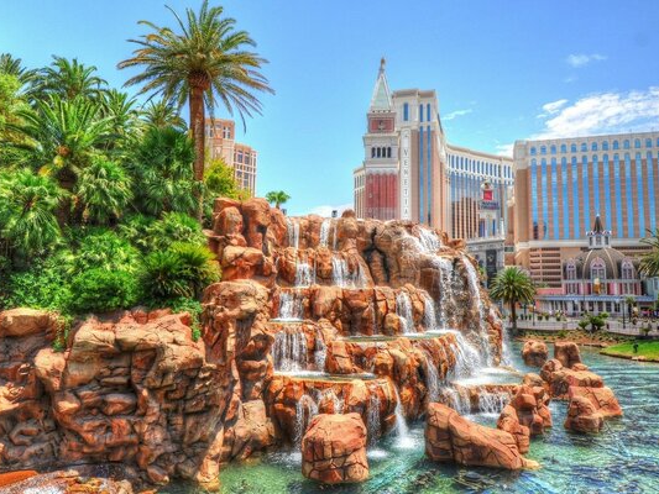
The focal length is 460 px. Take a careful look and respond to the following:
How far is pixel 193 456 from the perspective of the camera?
15191mm

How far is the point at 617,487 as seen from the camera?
1436 centimetres

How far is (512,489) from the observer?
1409 centimetres

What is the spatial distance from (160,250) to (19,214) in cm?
543

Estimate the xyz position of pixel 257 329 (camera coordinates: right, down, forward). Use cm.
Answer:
(-271, 312, 1757)

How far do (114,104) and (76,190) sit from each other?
1108cm

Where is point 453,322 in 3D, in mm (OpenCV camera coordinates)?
(8621, 5306, 32092)

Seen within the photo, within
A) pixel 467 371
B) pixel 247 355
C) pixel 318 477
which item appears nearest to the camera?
pixel 318 477

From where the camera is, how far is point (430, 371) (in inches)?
850

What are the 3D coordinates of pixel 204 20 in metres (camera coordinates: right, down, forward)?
(-7.22, -13.13, 26.88)

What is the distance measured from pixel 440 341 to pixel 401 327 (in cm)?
342

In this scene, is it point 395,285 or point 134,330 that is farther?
point 395,285

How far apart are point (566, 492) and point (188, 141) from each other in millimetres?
23805

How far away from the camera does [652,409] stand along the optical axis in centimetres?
2352

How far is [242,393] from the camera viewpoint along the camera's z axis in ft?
58.3

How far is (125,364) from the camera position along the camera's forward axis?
14.8 metres

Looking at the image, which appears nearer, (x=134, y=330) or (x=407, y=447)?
(x=134, y=330)

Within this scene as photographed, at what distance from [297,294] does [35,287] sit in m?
12.8

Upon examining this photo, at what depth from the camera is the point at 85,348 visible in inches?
564

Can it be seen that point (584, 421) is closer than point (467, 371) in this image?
Yes

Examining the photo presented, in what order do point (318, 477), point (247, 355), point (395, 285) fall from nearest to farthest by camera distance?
point (318, 477), point (247, 355), point (395, 285)

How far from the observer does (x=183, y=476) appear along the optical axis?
14.8 m

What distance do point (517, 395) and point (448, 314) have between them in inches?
509
